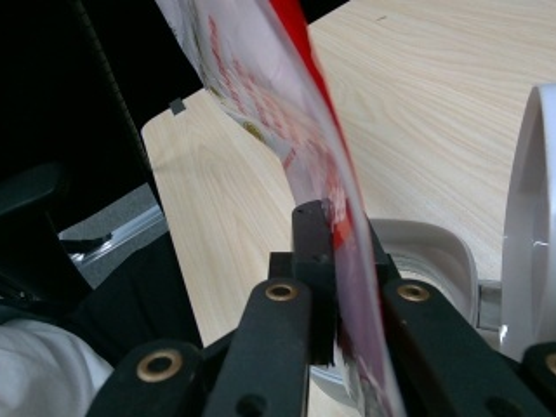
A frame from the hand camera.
> Which one is farther, camera-wise: point (125, 400) or point (357, 132)?
(A) point (357, 132) (B) point (125, 400)
A
> What is the Euclidean distance between point (223, 205) and point (179, 132)?
(A) 0.37 metres (B) 0.19 metres (C) 0.70 metres (D) 0.10 metres
B
> Depth-wise, how much farther is point (132, 216) than point (127, 322)?
(A) 1.07 metres (B) 0.71 metres (C) 1.61 metres (D) 2.42 metres
A
